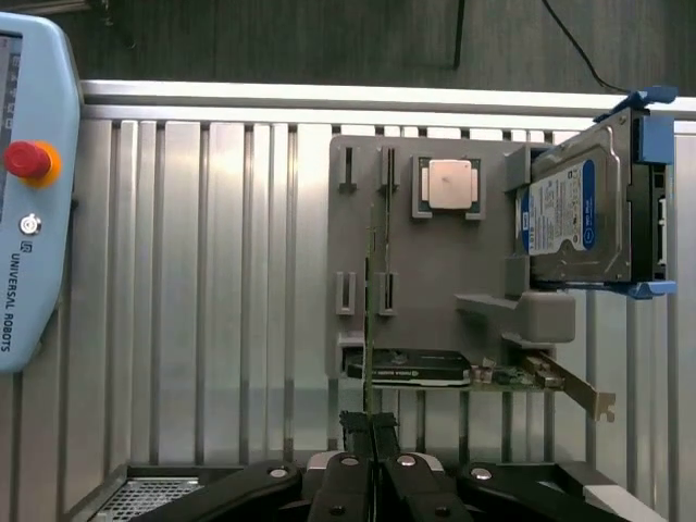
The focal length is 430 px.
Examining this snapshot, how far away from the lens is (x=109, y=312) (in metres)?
0.378

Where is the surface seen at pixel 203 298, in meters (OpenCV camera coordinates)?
(-0.128, 0.029, 0.382)

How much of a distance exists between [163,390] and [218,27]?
1186mm

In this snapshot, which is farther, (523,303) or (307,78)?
(307,78)

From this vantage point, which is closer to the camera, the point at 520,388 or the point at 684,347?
the point at 520,388

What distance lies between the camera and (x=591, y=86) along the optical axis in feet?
4.245

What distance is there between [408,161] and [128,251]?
26.2cm

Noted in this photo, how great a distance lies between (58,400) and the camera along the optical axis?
370 mm

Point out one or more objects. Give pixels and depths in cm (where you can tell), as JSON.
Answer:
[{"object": "ram", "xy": [370, 306]}, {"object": "grey tray", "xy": [435, 295], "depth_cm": 38.1}, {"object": "teach pendant", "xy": [33, 185], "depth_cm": 34.4}, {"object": "processor chip", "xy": [448, 183], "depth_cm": 37.1}, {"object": "silver hard drive", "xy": [576, 218], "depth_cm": 28.8}, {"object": "graphics card", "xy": [419, 371], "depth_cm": 30.7}]

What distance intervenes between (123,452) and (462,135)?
0.420 metres

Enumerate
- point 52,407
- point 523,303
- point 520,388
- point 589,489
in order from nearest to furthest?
point 523,303 → point 520,388 → point 589,489 → point 52,407

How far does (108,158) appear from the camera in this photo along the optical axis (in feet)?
1.249

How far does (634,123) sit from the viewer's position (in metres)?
0.242

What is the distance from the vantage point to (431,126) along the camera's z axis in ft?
1.303

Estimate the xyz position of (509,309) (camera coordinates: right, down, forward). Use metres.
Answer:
(0.103, 0.028, 0.272)

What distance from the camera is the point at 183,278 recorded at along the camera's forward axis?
38.1 cm

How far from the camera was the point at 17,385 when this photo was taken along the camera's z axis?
369 millimetres

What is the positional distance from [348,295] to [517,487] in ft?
0.894
